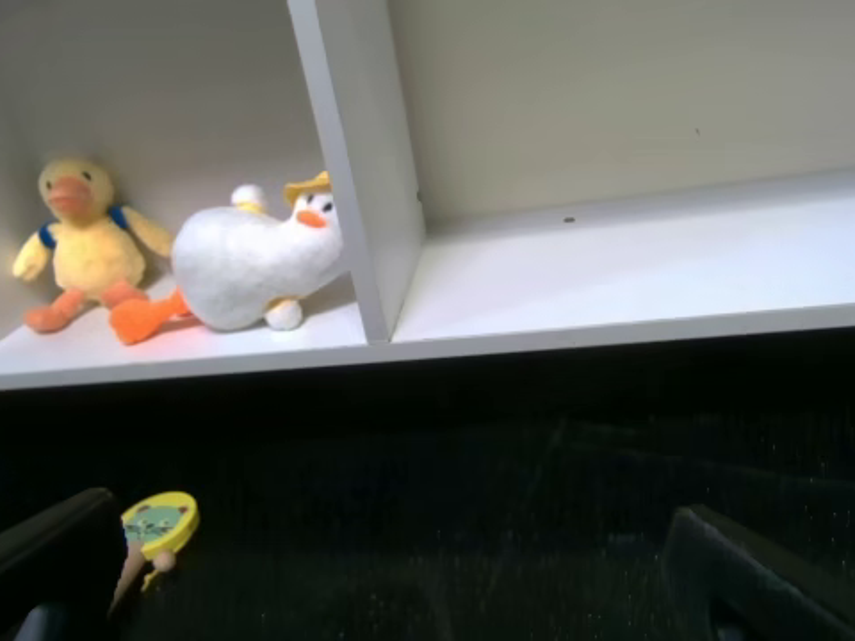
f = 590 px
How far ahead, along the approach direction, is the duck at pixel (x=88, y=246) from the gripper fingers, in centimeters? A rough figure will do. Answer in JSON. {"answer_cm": 34}
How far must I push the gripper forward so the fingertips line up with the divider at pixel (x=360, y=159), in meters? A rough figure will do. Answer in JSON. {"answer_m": 0.24}
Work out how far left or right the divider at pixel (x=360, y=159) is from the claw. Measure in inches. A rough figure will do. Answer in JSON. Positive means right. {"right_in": -1}
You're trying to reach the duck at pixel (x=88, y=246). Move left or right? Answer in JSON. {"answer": "left"}
